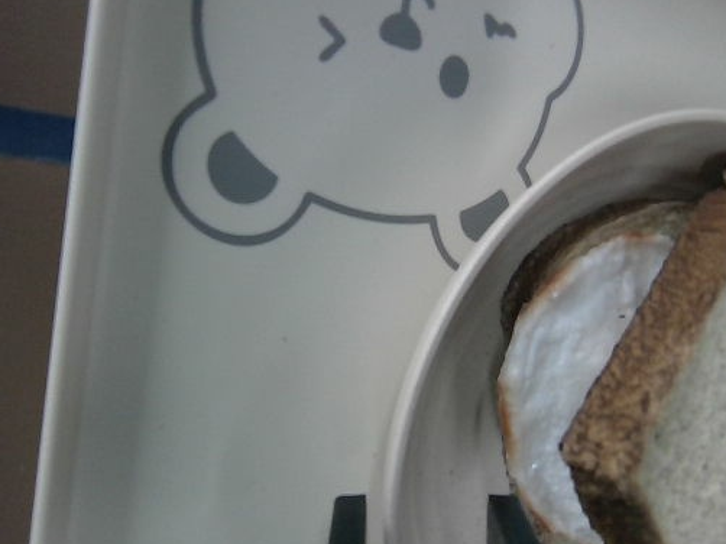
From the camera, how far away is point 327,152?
0.167 m

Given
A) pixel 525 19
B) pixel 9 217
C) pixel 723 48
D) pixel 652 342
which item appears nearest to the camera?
pixel 9 217

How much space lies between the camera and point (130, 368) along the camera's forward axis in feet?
0.500

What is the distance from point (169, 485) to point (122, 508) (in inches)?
0.46

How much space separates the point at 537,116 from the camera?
0.193 metres

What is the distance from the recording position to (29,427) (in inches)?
5.77

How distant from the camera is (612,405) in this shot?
15.8 centimetres

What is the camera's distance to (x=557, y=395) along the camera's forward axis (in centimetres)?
17.2

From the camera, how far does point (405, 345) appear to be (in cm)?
18.3

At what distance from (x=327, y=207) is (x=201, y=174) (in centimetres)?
3.2

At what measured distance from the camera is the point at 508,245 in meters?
0.184

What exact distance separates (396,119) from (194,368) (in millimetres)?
80

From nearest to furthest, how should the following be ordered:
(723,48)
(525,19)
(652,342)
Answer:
(652,342) → (525,19) → (723,48)

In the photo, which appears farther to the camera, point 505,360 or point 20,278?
point 505,360

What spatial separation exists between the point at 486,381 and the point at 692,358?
0.051 metres

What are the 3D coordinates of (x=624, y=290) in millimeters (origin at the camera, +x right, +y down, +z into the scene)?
(70, 5, 178)

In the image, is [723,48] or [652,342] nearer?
[652,342]

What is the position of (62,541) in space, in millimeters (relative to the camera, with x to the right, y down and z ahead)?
(-68, 61, 150)

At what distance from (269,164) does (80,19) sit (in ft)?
0.160

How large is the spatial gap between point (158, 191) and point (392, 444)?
8.5 cm

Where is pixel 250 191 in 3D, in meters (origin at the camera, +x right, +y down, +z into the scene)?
(-0.026, -0.019, 0.160)

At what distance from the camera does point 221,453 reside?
0.164m

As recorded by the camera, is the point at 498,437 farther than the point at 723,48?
No
